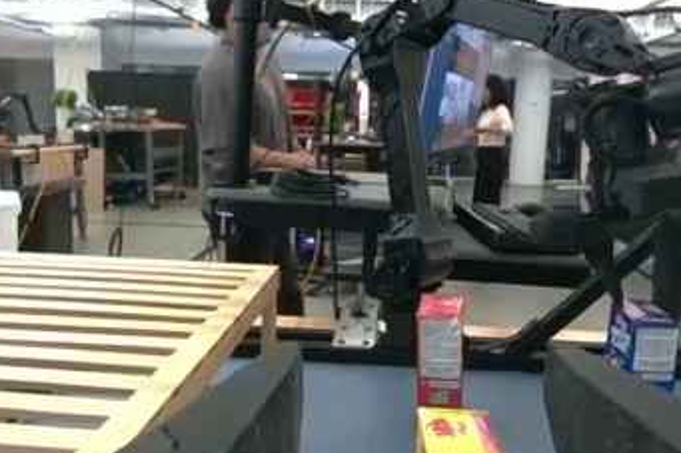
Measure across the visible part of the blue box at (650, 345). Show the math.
Real size ≈ 6.4 cm
Endpoints: (607, 340), (676, 348)
Apparent size = sqrt((676 - 607)^2 + (348 - 340)^2) = 69 px
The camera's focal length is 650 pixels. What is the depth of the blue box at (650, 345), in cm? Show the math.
Distance from the camera = focal length * real size / apparent size = 650 * 6.4 / 69 = 60.3 cm
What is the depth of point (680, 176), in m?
0.553
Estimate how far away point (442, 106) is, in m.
1.187
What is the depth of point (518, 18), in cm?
63.8
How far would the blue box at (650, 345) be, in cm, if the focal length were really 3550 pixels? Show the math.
Distance from the camera = focal length * real size / apparent size = 3550 * 6.4 / 69 = 329.3 cm
